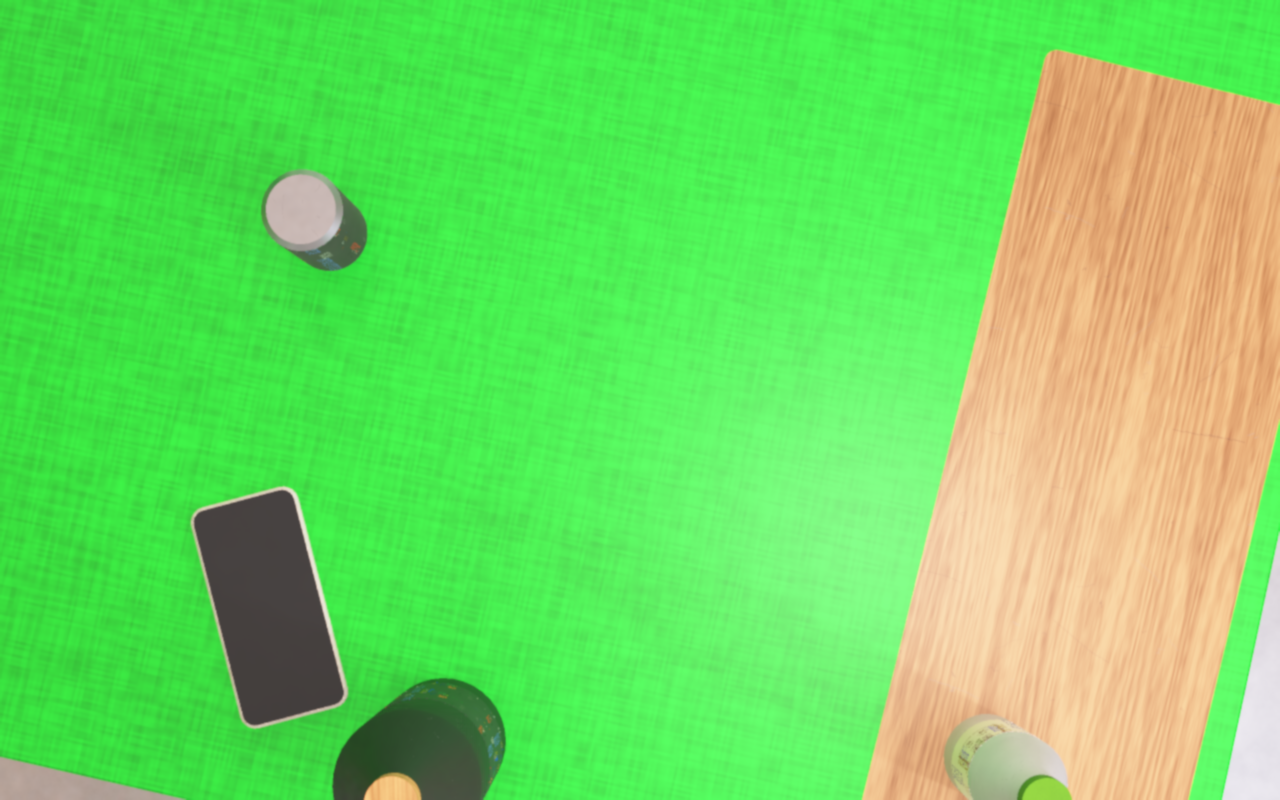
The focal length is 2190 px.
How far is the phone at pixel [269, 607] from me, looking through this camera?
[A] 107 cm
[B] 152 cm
B
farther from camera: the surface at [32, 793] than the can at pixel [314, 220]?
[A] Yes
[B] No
A
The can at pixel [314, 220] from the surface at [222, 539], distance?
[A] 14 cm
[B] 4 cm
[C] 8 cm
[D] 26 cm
D
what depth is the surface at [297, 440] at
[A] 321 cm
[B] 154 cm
B
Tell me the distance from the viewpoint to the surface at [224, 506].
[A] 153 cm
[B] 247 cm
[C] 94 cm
A
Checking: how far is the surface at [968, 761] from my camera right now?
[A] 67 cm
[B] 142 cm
B
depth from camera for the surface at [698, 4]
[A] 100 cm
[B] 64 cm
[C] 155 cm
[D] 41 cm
C
